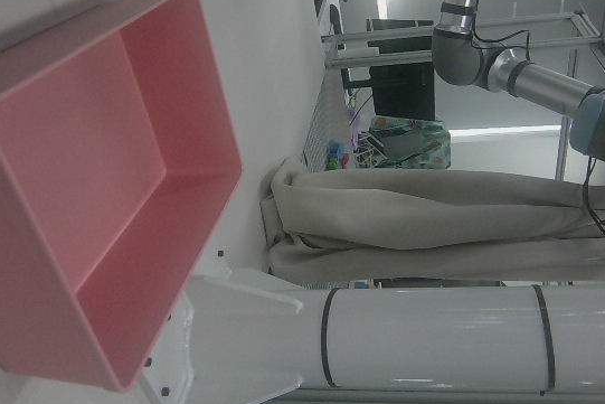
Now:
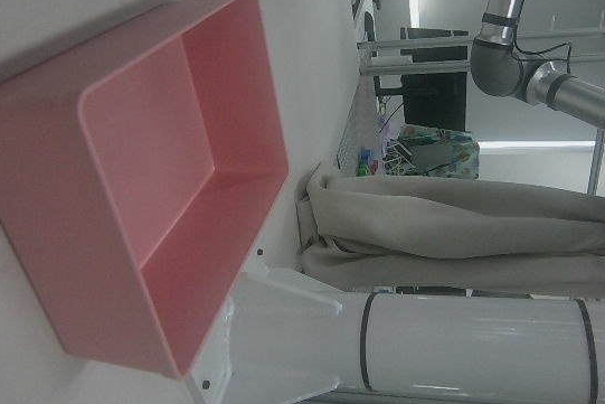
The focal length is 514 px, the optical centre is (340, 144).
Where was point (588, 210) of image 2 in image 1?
[550, 195]
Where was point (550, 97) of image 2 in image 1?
[511, 84]
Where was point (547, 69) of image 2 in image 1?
[507, 57]
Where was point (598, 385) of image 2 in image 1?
[556, 369]
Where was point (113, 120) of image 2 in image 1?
[47, 127]
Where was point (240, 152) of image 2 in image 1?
[192, 154]
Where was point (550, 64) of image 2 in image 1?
[510, 51]
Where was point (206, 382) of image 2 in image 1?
[165, 389]
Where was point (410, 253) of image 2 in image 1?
[377, 246]
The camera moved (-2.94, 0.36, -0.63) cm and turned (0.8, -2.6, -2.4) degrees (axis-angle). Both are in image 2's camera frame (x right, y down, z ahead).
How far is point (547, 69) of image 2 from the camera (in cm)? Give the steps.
In image 1: (507, 57)
Lens distortion: small
Corrected for the turn = (507, 57) rotated by (-0.8, 2.6, 2.4) degrees = (536, 71)
Disparity in x = 536 - 547 = -11 px
Pixels from centre = 536 - 340 = 196 px
Depth = (focal length × move right - pixels from centre × move ahead) / disparity = (514 × (-2.94) - 196 × (-0.63)) / (-11) = (-1511.16 - (-123.48)) / (-11) = -1387.68 / (-11) = 126.2 cm
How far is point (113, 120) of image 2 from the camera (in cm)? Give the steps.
In image 1: (47, 127)
Lens distortion: small
Corrected for the turn = (47, 127) rotated by (-0.8, 2.6, 2.4) degrees = (78, 123)
Disparity in x = 78 - 113 = -35 px
Pixels from centre = 78 - 340 = -262 px
Depth = (focal length × move right - pixels from centre × move ahead) / disparity = (514 × (-2.94) - (-262) × (-0.63)) / (-35) = (-1511.16 - 165.06) / (-35) = -1676.22 / (-35) = 47.9 cm
